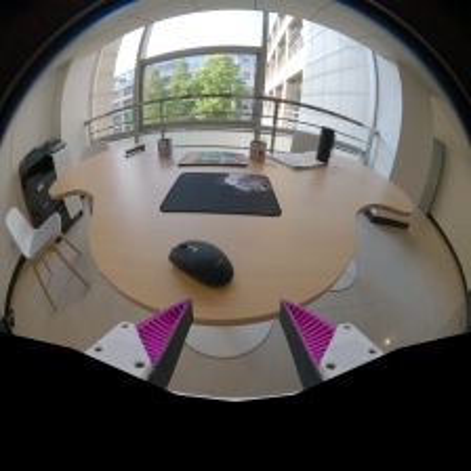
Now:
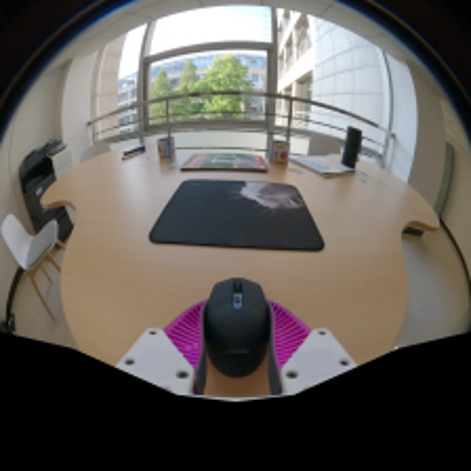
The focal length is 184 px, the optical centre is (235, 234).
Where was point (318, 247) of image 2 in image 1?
[276, 213]
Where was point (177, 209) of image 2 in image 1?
[178, 191]
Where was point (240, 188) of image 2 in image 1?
[224, 177]
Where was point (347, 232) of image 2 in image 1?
[303, 206]
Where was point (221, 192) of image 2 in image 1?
[210, 180]
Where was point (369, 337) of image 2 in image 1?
[312, 268]
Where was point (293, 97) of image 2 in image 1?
[278, 99]
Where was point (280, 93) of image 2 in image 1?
[269, 93]
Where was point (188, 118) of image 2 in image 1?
[180, 119]
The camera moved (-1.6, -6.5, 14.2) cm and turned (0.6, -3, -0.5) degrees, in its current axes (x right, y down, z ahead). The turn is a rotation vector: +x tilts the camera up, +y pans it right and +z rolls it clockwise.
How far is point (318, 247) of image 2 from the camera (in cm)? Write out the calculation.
Match in image 1: (276, 213)
Lens distortion: too large to triangulate
Estimated depth: about 28.1 cm
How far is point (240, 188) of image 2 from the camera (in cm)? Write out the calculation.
Match in image 1: (224, 177)
Lens distortion: small
Corrected for the turn = (224, 177) rotated by (-0.6, 3, 0.5) degrees = (234, 179)
Disparity in y = 179 - 188 = -9 px, too small to triangulate
Estimated depth: about 43.5 cm
